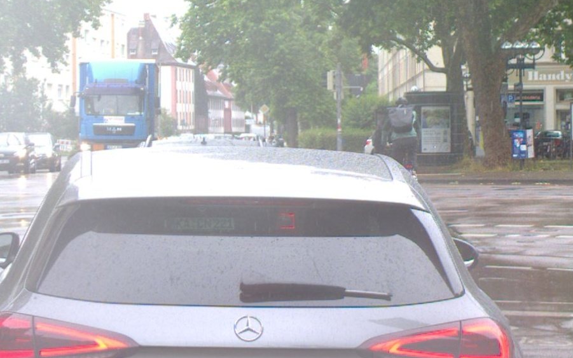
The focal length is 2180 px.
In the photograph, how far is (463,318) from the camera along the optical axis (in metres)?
5.95

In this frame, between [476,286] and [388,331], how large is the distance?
0.88ft

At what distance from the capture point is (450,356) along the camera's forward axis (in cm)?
590

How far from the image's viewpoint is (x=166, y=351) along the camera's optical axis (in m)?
5.79

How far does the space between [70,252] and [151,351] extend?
339 millimetres

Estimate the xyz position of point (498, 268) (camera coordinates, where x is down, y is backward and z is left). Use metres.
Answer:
(0.24, -5.87, -0.57)

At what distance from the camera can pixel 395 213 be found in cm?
588

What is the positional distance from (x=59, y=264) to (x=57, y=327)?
6.7 inches

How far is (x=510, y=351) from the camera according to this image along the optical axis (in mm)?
5885

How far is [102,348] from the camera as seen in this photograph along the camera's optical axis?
582 centimetres

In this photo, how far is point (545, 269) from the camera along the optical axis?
594cm

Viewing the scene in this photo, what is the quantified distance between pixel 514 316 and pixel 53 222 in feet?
4.12

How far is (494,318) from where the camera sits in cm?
587

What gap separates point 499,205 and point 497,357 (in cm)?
42

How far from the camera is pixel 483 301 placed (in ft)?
19.3

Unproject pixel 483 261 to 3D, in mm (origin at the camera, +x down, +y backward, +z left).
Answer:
(220, -5868, -528)

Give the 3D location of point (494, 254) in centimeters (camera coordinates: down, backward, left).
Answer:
(20, -586, -56)

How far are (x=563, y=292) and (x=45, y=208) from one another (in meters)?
1.41
